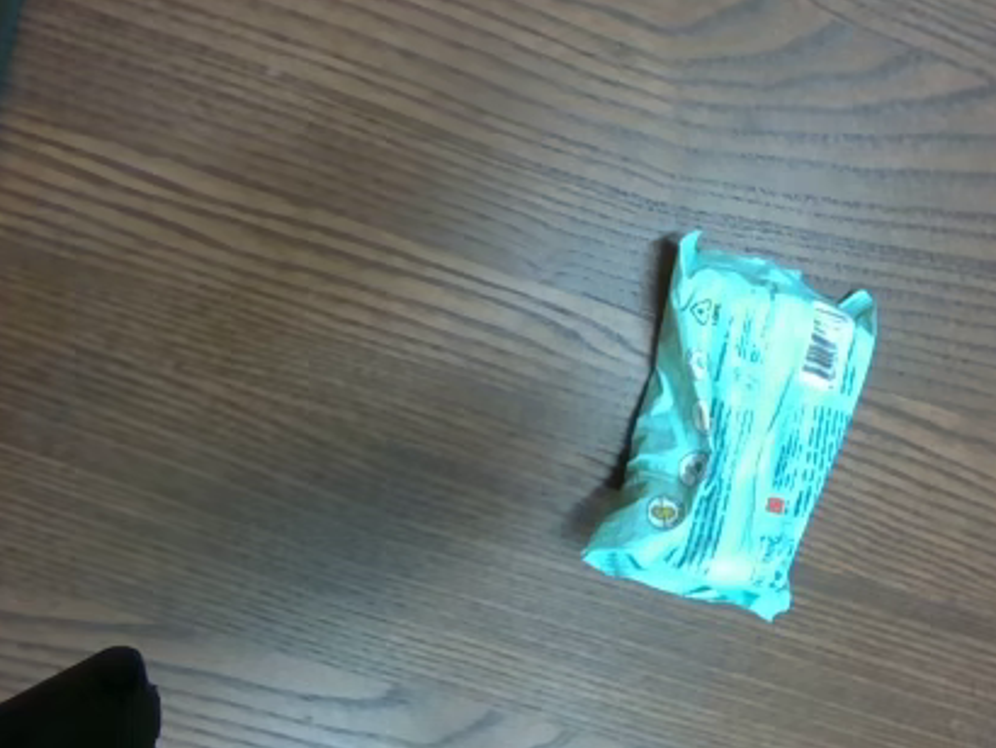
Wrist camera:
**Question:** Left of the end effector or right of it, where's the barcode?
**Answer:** right

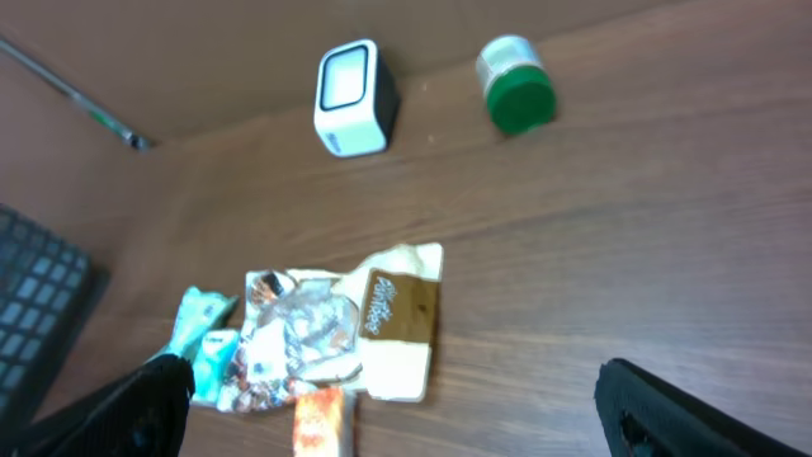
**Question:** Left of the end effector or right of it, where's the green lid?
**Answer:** right

